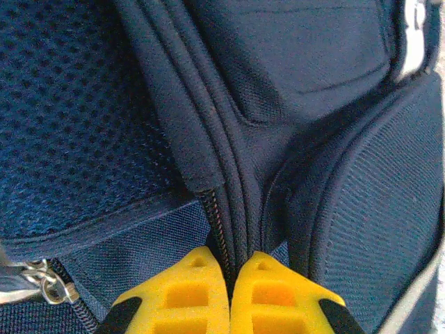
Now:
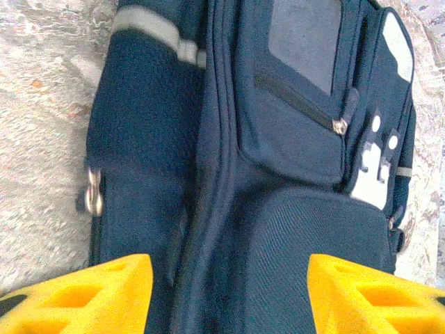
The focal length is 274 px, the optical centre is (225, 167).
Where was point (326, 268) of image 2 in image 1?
on the gripper
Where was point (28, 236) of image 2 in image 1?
out of view
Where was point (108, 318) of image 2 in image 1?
on the gripper
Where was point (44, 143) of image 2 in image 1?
out of view
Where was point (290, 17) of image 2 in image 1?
out of view
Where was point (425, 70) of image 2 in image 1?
out of view
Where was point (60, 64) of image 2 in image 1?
out of view
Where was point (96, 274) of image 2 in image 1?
on the gripper
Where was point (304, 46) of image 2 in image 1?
out of view
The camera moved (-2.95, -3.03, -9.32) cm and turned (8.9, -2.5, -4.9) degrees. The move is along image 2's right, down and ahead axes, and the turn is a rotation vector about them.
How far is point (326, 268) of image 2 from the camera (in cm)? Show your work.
Same point in image 1: it moves with the camera, so can't triangulate
Estimated depth: about 7.7 cm
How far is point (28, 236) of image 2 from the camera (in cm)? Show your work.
Same point in image 1: out of view, so can't triangulate
Estimated depth: about 15.4 cm
